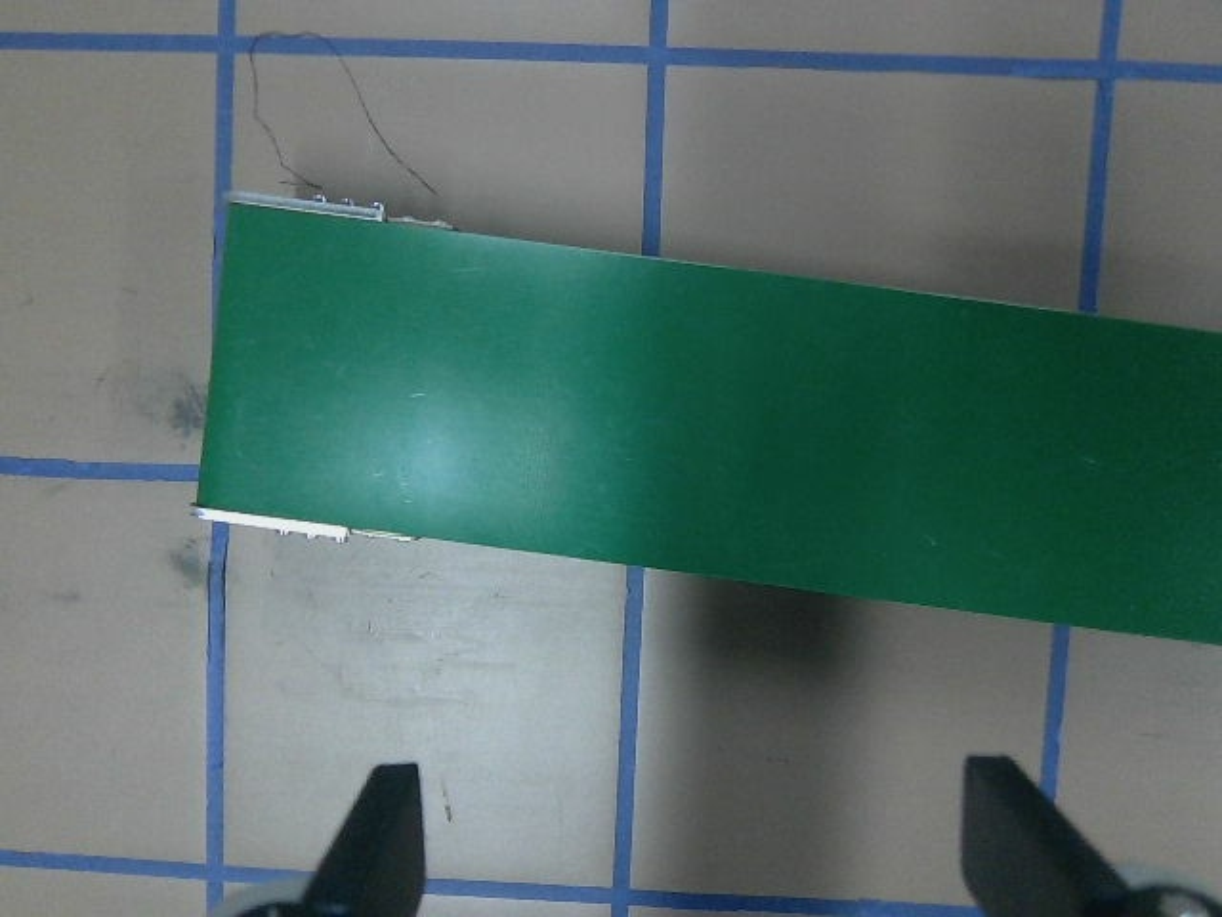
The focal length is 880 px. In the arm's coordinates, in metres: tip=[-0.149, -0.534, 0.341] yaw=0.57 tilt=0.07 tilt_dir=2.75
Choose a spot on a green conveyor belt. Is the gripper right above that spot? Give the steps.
Green conveyor belt: pixel (434, 383)
Going straight down, the gripper lands at: (663, 550)
Gap right in the image ≈ -0.111 m
Gap up in the image ≈ 0.083 m
Image right, in the arm's axes = (cos(yaw), sin(yaw)) = (cos(0.57), sin(0.57)) = (0.842, 0.540)
Image up, in the arm's axes = (-sin(yaw), cos(yaw)) = (-0.540, 0.842)
Move = gap right · image right + gap up · image up = -0.111 · (0.842, 0.540) + 0.083 · (-0.540, 0.842) = (-0.138, 0.010) m
Target = tip + move = (-0.149, -0.534) + (-0.138, 0.010) = (-0.287, -0.524) m
Distance to move = √((-0.138)² + 0.010²) = 0.138 m
Lined up (within 0.02 m)? 0.138 ≥ 0.02, so no
